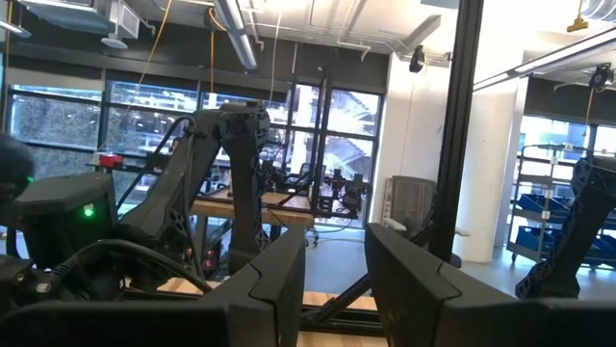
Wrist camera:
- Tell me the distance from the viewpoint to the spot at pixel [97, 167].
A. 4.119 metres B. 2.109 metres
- A
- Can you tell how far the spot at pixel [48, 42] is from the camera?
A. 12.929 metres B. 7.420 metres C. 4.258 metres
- C
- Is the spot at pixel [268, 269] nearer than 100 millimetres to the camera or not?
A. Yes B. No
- A
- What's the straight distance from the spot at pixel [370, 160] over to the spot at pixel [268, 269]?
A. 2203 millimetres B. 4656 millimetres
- B
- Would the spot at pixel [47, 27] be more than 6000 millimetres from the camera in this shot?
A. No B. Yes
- A
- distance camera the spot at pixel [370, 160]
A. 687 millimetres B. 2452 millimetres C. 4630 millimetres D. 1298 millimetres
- C
